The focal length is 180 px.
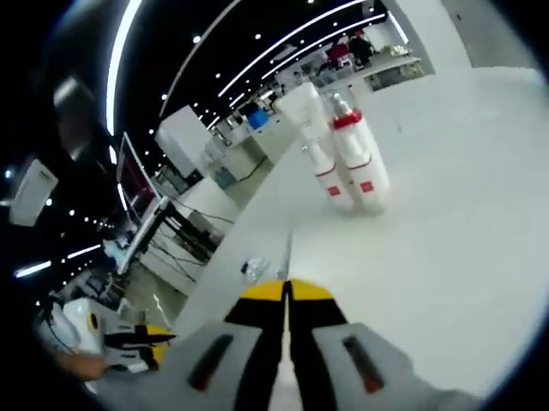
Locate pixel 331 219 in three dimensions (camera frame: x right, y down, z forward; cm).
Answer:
(7.1, 3.0, 27.1)

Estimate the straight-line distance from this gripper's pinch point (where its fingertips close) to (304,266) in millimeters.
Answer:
111

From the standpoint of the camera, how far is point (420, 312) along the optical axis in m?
0.102

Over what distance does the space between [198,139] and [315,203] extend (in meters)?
4.497

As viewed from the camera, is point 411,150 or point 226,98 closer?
point 411,150

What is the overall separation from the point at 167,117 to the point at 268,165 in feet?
9.667

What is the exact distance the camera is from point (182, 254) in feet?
4.674

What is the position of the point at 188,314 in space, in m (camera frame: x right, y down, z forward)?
(-0.208, 0.245, 0.283)

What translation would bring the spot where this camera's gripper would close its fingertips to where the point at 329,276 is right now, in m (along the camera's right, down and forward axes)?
(0.041, 0.037, 0.069)

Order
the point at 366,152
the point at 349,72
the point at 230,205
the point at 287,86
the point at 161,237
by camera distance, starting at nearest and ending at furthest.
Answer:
the point at 366,152, the point at 161,237, the point at 230,205, the point at 349,72, the point at 287,86

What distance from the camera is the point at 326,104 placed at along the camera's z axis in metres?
0.192

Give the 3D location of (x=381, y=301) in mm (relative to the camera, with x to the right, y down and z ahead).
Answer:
(93, 99, 136)

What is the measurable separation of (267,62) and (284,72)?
683 millimetres

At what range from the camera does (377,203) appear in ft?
0.683

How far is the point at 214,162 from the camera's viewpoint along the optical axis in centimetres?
383.4

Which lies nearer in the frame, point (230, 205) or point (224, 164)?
point (230, 205)

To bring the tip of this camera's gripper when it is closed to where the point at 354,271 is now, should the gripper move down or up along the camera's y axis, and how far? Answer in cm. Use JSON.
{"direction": "down", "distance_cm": 2.5}

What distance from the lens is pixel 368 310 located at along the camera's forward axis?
13.8cm

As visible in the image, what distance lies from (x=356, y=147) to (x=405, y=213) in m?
0.106

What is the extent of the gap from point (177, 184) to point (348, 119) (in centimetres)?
557.5

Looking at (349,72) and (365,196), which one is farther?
(349,72)

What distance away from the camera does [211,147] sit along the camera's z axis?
3.570 meters

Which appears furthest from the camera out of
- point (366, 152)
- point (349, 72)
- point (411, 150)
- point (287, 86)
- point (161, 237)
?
point (287, 86)

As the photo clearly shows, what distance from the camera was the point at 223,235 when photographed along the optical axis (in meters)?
1.884

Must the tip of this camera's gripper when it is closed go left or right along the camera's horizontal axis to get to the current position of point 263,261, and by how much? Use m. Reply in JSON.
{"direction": "left", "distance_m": 0.049}

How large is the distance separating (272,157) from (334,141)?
9.568 ft

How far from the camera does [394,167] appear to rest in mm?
264
